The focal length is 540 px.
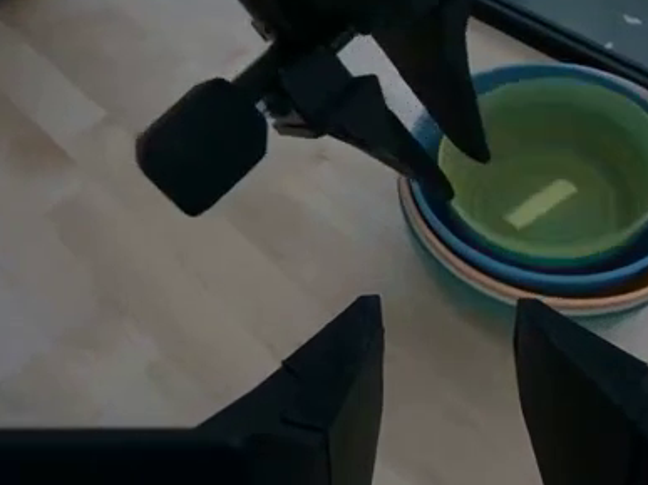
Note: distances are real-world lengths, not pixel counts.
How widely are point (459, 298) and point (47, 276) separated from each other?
0.274 metres

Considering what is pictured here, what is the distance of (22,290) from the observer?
38.3 centimetres

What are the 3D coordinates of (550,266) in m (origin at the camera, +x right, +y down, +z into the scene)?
(0.115, 0.012, 0.265)

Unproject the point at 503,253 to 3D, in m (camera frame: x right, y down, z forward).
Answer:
(0.091, 0.006, 0.268)

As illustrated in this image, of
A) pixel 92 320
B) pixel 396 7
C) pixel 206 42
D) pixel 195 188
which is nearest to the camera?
pixel 396 7

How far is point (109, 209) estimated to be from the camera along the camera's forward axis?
0.412 meters

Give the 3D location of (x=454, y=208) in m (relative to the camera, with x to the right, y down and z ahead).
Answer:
(0.069, -0.018, 0.279)

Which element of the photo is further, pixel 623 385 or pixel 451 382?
pixel 451 382

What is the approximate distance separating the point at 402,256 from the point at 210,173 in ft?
0.651

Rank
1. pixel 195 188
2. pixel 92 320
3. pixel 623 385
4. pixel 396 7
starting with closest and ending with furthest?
1. pixel 623 385
2. pixel 396 7
3. pixel 195 188
4. pixel 92 320

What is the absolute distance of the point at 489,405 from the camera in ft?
0.998

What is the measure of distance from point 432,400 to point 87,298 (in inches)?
9.07

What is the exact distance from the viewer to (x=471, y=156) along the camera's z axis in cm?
25.2

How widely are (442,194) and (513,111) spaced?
0.107m

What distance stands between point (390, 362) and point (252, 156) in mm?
178

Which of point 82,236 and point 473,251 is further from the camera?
point 82,236

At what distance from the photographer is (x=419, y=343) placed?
329 millimetres

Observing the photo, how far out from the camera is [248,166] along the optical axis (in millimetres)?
195

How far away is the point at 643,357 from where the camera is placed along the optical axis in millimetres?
306

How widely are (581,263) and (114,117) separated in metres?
0.380

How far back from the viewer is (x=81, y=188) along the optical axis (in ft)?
1.399

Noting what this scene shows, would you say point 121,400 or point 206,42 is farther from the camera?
point 206,42

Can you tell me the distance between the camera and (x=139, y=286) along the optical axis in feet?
1.226
